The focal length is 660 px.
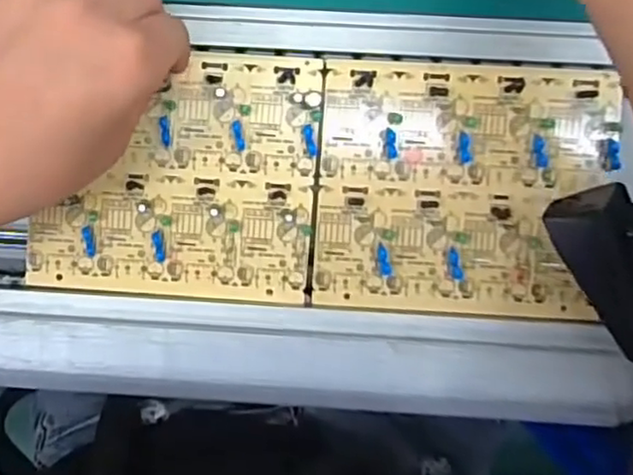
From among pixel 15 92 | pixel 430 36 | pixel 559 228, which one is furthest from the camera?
pixel 430 36

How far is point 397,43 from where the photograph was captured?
325 mm

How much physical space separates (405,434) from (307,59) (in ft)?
0.953

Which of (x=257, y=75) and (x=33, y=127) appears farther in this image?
(x=257, y=75)

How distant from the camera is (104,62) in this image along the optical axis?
0.208 metres

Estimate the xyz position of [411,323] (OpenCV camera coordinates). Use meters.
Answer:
(0.042, 0.040, 0.329)

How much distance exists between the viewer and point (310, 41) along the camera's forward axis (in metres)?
0.315

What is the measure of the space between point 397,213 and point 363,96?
0.059 metres

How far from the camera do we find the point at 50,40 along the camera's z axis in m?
0.204

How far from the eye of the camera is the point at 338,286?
13.12 inches

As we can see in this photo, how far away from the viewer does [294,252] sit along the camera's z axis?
32.7cm

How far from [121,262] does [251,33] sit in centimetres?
12.7

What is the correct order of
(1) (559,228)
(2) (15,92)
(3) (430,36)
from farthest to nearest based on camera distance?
(3) (430,36) > (1) (559,228) > (2) (15,92)

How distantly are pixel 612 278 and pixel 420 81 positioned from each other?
117mm

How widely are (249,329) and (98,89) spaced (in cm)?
15.0

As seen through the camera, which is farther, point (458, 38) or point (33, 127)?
point (458, 38)

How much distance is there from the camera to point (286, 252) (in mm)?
327

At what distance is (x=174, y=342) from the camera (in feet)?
1.021

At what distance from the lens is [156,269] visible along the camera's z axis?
31.8 cm

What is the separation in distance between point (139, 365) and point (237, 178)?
102 mm

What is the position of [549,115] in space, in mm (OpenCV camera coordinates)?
(107, -59, 335)

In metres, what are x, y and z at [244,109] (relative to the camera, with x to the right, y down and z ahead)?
(-0.035, -0.062, 0.313)
